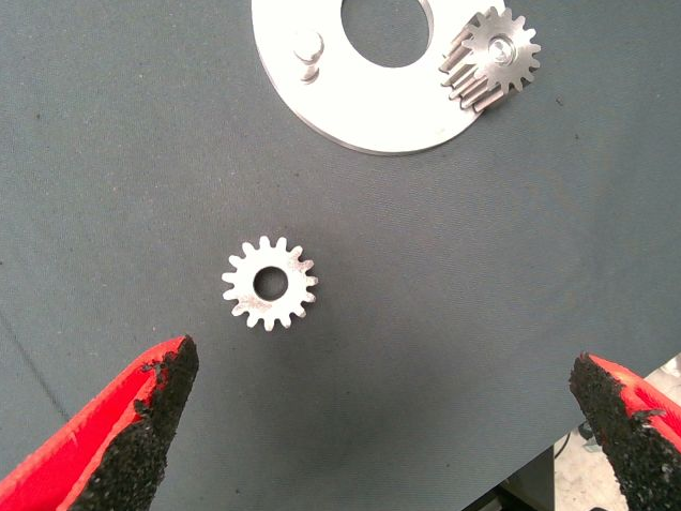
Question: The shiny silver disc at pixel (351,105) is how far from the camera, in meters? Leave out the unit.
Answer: 0.207

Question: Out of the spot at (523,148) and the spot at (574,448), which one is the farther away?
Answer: spot at (574,448)

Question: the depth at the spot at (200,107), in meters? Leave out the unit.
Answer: 0.200

